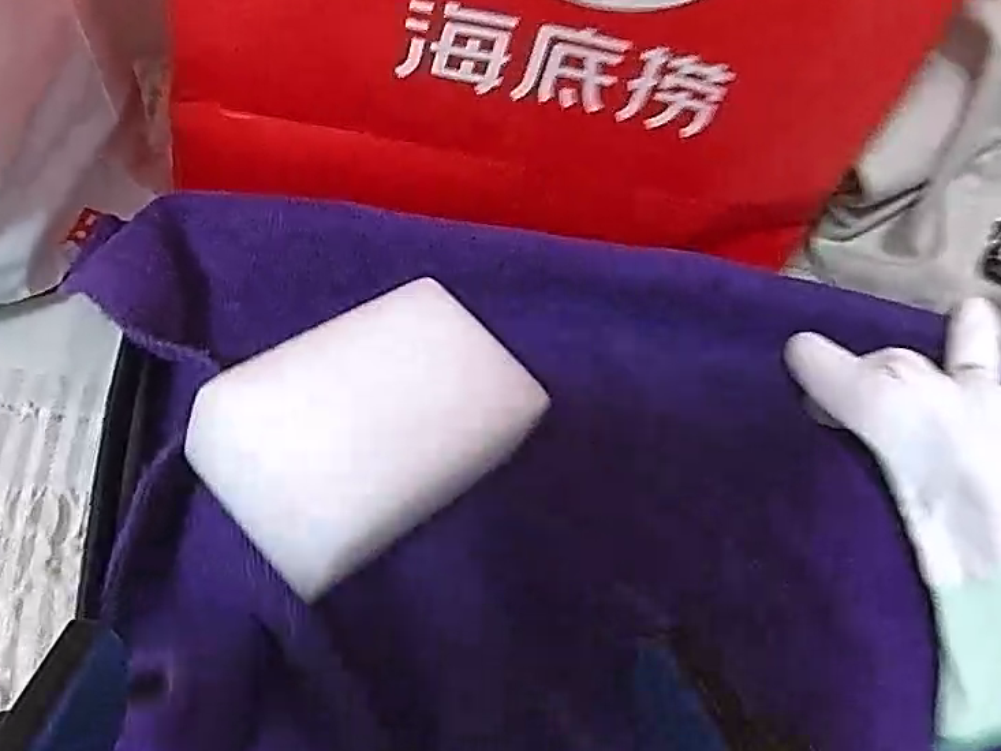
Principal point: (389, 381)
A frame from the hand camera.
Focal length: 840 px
(1) What would the coordinates of the glove be in the camera's reference frame (x forward, y right, z down), in meters?
Solution: [0.230, 0.191, 0.009]
(2) Along the camera axes (x forward, y right, z down), how far is the white tissue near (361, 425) from the camera in each direction? Give signed values in meters.
Solution: [0.202, -0.005, 0.002]
